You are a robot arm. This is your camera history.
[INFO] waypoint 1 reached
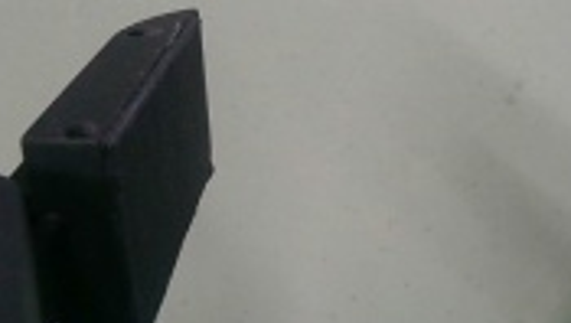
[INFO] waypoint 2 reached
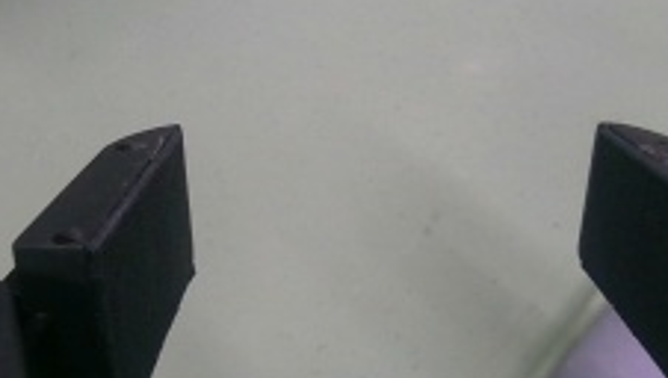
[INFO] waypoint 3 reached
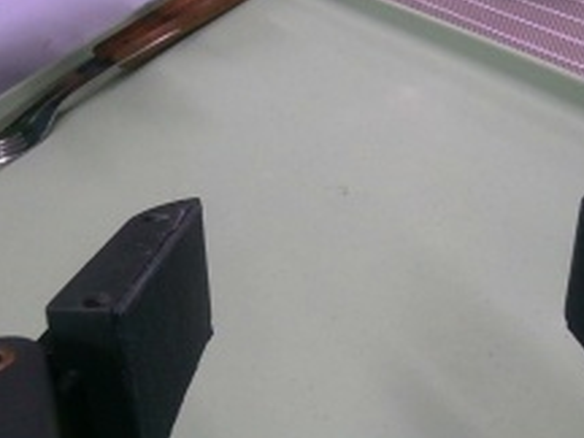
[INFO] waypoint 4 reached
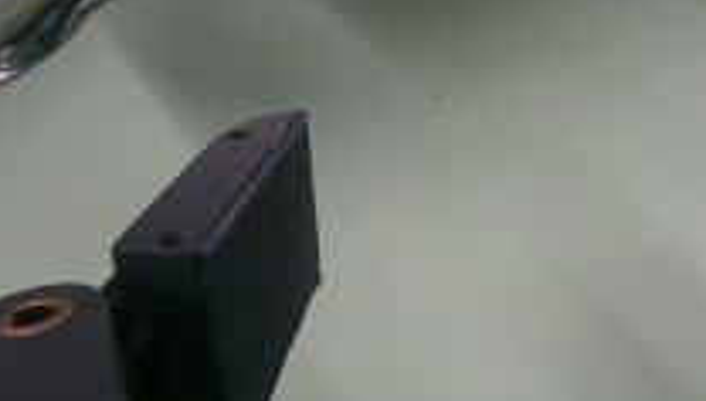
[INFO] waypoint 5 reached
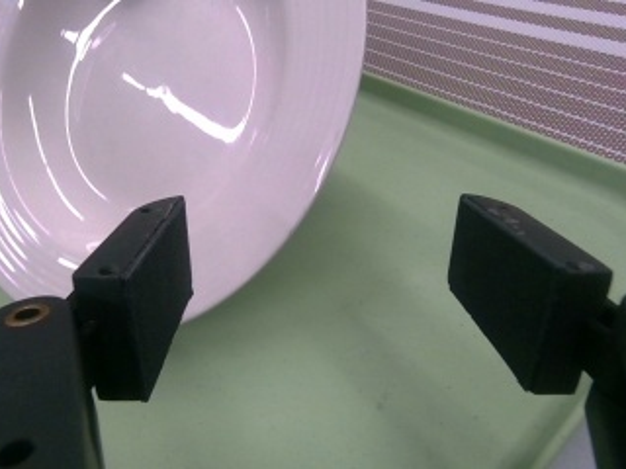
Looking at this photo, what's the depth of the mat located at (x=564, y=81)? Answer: Around 22.3 cm.
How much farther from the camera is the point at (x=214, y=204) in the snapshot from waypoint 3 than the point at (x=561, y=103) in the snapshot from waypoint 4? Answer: 5.4 cm.
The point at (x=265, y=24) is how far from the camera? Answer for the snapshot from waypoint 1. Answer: Around 19.3 cm.
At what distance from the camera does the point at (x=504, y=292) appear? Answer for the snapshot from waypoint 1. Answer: Around 14.0 cm.
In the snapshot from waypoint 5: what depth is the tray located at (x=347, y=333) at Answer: Around 16.6 cm.
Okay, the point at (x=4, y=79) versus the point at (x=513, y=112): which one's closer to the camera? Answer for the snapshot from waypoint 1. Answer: The point at (x=513, y=112).
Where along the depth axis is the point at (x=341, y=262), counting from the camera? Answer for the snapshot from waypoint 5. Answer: Around 18.5 cm.
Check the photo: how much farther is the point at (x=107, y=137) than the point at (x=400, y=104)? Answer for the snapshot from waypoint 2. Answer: Around 3.3 cm.
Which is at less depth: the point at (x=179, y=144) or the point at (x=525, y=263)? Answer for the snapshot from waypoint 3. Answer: The point at (x=525, y=263).
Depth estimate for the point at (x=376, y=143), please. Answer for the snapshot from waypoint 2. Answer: Around 17.8 cm.
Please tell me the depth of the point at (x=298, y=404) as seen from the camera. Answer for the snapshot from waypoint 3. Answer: Around 18.0 cm.
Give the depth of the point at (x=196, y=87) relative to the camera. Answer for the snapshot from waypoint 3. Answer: Around 31.6 cm.
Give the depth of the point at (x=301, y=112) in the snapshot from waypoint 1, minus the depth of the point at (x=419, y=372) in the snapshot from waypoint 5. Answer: 2.6 cm.
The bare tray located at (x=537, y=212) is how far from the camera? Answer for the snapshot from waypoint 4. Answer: Around 18.3 cm.
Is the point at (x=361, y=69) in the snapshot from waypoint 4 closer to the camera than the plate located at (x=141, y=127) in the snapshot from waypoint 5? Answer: No.
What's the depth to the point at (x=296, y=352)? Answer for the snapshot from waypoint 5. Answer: Around 16.6 cm.
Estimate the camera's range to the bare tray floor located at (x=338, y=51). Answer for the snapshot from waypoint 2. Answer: Around 20.1 cm.
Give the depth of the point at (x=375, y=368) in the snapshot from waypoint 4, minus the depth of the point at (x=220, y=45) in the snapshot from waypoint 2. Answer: -4.2 cm.
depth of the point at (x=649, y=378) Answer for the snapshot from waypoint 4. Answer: Around 14.8 cm.
